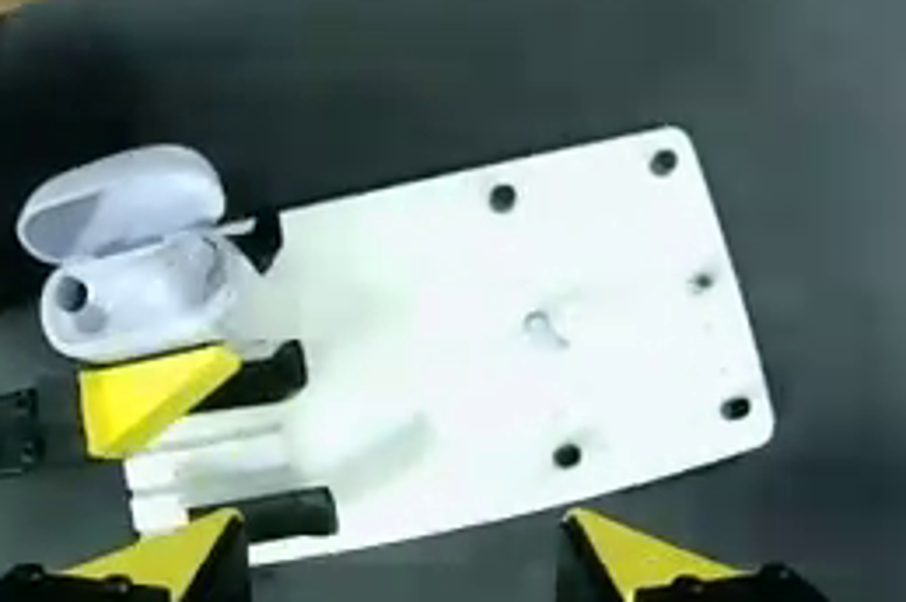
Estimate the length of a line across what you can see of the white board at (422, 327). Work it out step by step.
Real span ≈ 15.9 cm
Edges: (392, 189), (467, 527)
Apparent span = sqrt((467 - 392)^2 + (527 - 189)^2) = 346 px
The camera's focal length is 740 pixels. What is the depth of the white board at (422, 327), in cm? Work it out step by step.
Depth = focal length * real span / apparent span = 740 * 15.9 / 346 = 34.0 cm
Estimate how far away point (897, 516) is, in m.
0.30
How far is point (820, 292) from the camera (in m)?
0.33
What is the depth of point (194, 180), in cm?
15.5
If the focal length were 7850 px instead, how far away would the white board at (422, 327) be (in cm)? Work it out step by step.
Depth = focal length * real span / apparent span = 7850 * 15.9 / 346 = 360.7 cm
